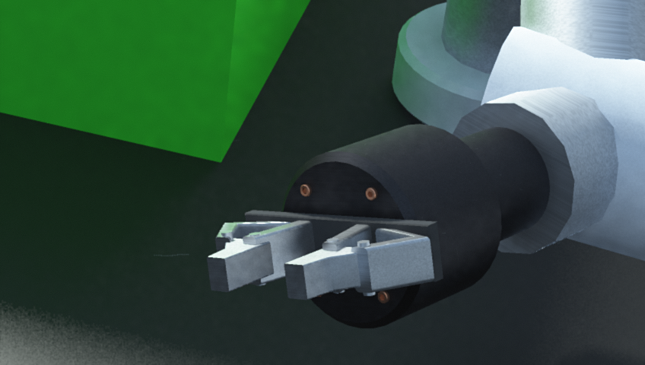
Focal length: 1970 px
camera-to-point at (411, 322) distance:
38.2 inches
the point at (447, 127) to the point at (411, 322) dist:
6.9 inches
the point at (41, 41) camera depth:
41.6 inches
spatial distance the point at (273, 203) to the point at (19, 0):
6.8 inches
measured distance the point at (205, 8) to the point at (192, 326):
6.9 inches
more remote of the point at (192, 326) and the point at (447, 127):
the point at (447, 127)
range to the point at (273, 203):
41.1 inches
